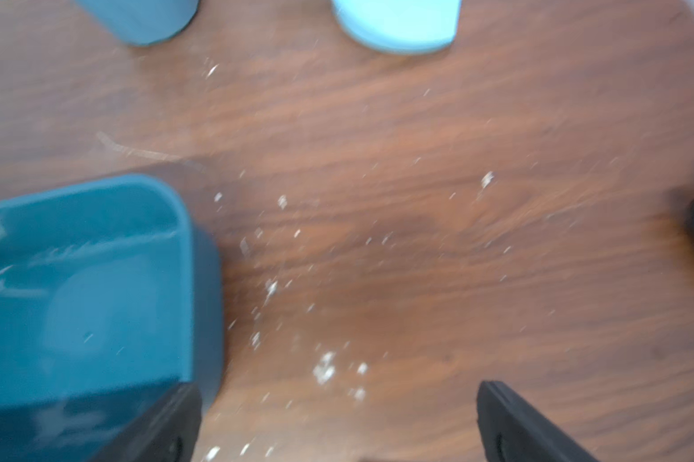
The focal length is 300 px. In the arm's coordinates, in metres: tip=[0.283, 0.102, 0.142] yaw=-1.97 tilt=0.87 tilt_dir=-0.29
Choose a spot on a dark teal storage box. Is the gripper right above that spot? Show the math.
Dark teal storage box: pixel (55, 306)
Where the gripper would land: (349, 381)
Gap right in the image ≈ -0.242 m
Gap up in the image ≈ 0.050 m
Image right, in the arm's axes = (cos(yaw), sin(yaw)) = (cos(-1.97), sin(-1.97)) = (-0.389, -0.921)
Image up, in the arm's axes = (-sin(yaw), cos(yaw)) = (0.921, -0.389)
Move = gap right × image right + gap up × image up = -0.242 × (-0.389, -0.921) + 0.050 × (0.921, -0.389) = (0.140, 0.203) m
Target = tip + move = (0.283, 0.102) + (0.140, 0.203) = (0.423, 0.305) m
Distance to move = √(0.140² + 0.203²) = 0.247 m
Lined up (within 0.02 m)? 0.247 ≥ 0.02, so no
